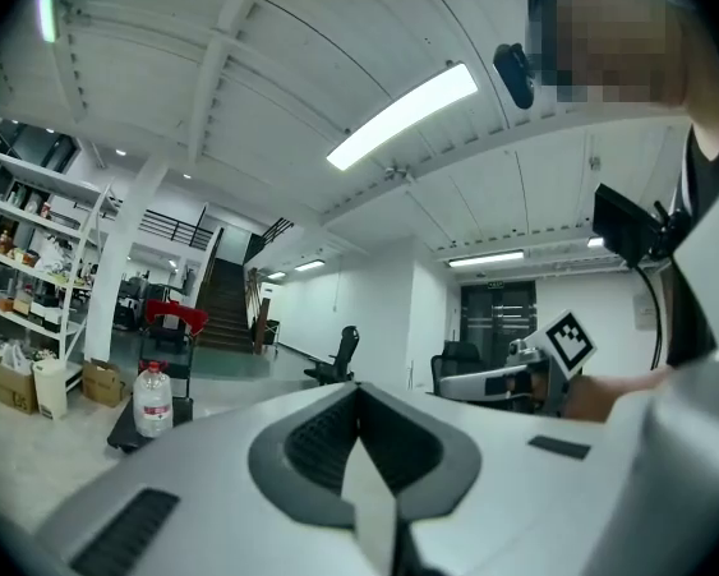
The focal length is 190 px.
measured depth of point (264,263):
524.6 cm
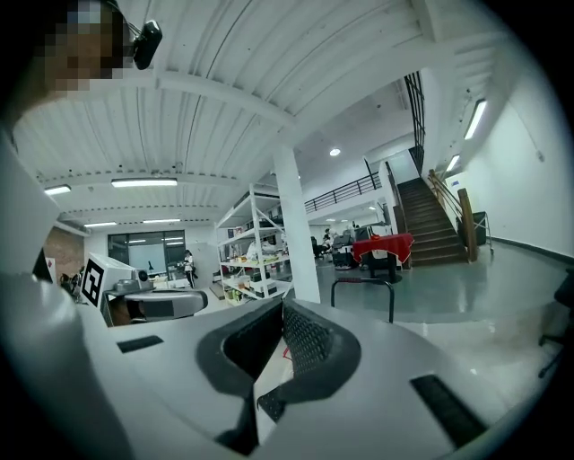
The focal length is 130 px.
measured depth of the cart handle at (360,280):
92.2 cm
